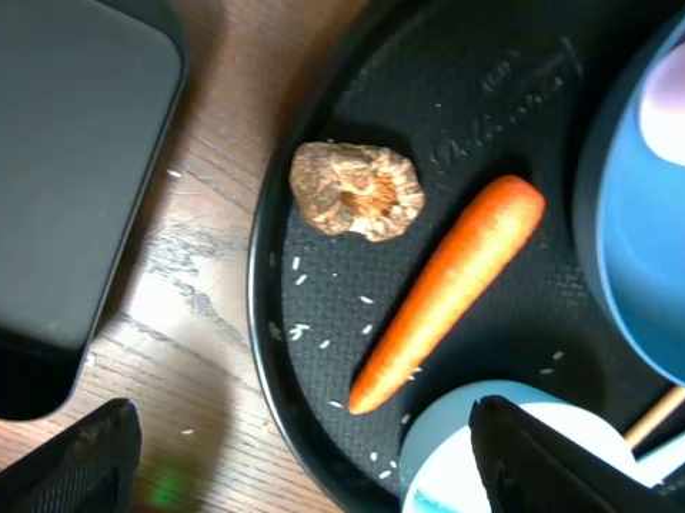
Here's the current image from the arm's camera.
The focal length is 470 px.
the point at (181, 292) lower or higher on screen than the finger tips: higher
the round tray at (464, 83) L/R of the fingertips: right
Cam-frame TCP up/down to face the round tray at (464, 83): up
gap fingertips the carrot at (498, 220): 145 mm
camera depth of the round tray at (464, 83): 214 mm
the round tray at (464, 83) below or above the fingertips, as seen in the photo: above
